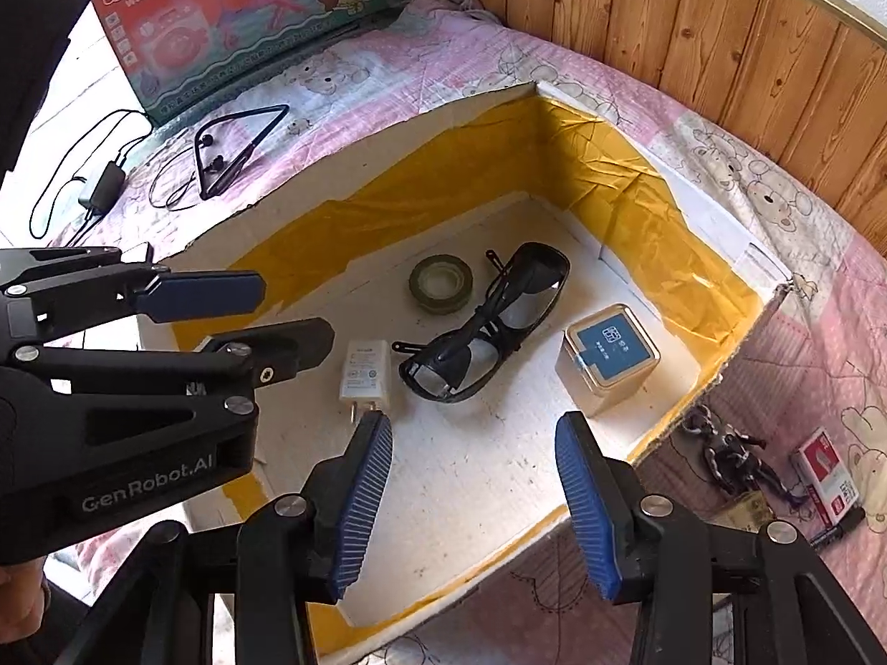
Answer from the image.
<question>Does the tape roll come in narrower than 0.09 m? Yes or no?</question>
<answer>Yes.</answer>
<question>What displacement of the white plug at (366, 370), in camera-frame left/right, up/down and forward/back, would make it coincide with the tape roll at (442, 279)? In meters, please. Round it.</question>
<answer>Right 0.05 m / up 0.06 m / forward 0.05 m.</answer>
